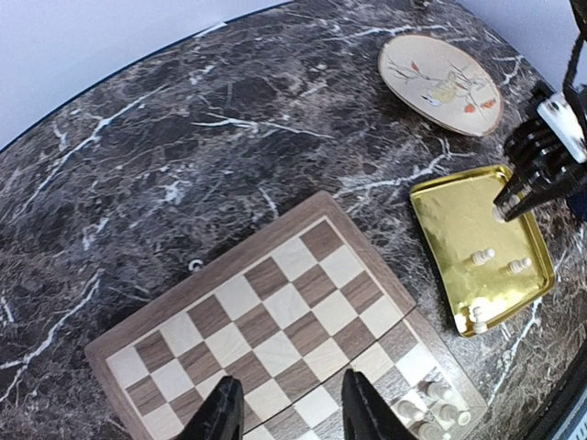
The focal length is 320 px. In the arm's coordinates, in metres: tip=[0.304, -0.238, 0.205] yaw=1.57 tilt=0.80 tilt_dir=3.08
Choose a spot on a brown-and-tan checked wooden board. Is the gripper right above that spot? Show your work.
Brown-and-tan checked wooden board: at (303, 304)
Where the gripper would land: (280, 359)
Gap right in the image ≈ 0.019 m
Gap up in the image ≈ 0.048 m
Image right, in the arm's axes = (cos(yaw), sin(yaw)) = (cos(1.57), sin(1.57)) = (0.001, 1.000)
Image up, in the arm's axes = (-sin(yaw), cos(yaw)) = (-1.000, 0.001)
Move = gap right × image right + gap up × image up = 0.019 × (0.001, 1.000) + 0.048 × (-1.000, 0.001) = (-0.048, 0.019) m
New position = tip + move = (0.304, -0.238) + (-0.048, 0.019) = (0.256, -0.219) m
Length of the move = √((-0.048)² + 0.019²) = 0.052 m
Lined up (within 0.02 m)? 0.052 ≥ 0.02, so no
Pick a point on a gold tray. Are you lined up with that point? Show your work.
Gold tray: at (453, 205)
Where the gripper would land: (280, 359)
Gap right in the image ≈ 0.201 m
Gap up in the image ≈ 0.152 m
Image right, in the arm's axes = (cos(yaw), sin(yaw)) = (cos(1.57), sin(1.57)) = (0.001, 1.000)
Image up, in the arm's axes = (-sin(yaw), cos(yaw)) = (-1.000, 0.001)
Move = gap right × image right + gap up × image up = 0.201 × (0.001, 1.000) + 0.152 × (-1.000, 0.001) = (-0.152, 0.201) m
New position = tip + move = (0.304, -0.238) + (-0.152, 0.201) = (0.152, -0.037) m
Length of the move = √((-0.152)² + 0.201²) = 0.252 m
Lined up (within 0.02 m)? 0.252 ≥ 0.02, so no
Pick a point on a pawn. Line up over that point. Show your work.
Pawn: at (480, 257)
Where the gripper would land: (280, 359)
Gap right in the image ≈ 0.217 m
Gap up in the image ≈ 0.087 m
Image right, in the arm's axes = (cos(yaw), sin(yaw)) = (cos(1.57), sin(1.57)) = (0.001, 1.000)
Image up, in the arm's axes = (-sin(yaw), cos(yaw)) = (-1.000, 0.001)
Move = gap right × image right + gap up × image up = 0.217 × (0.001, 1.000) + 0.087 × (-1.000, 0.001) = (-0.087, 0.217) m
New position = tip + move = (0.304, -0.238) + (-0.087, 0.217) = (0.217, -0.021) m
Length of the move = √((-0.087)² + 0.217²) = 0.234 m
Lined up already (within 0.02 m)? 0.234 ≥ 0.02, so no
